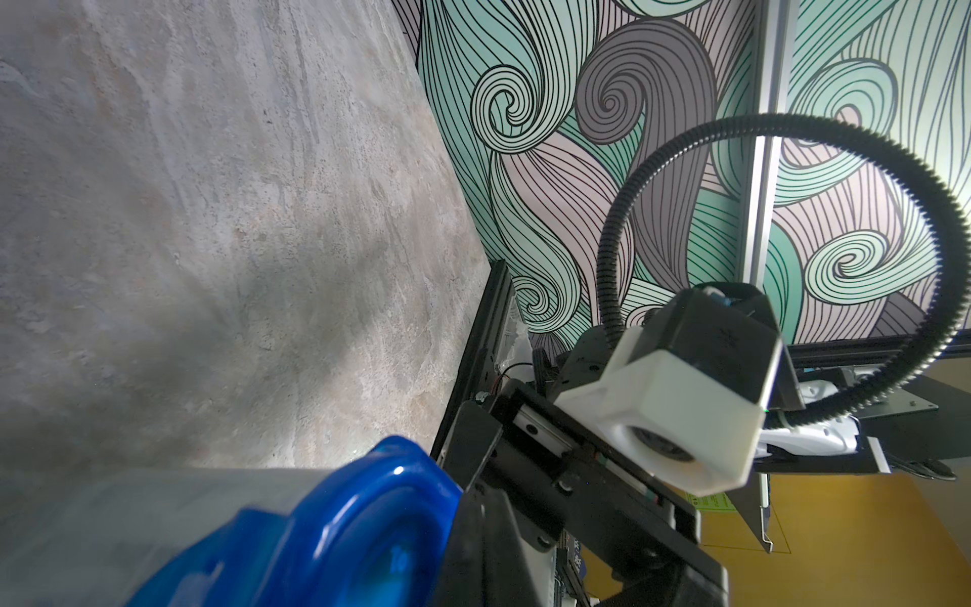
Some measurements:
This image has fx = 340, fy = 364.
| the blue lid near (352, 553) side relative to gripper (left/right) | left |
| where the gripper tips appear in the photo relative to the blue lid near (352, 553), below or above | above |
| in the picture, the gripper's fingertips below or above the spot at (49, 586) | above |
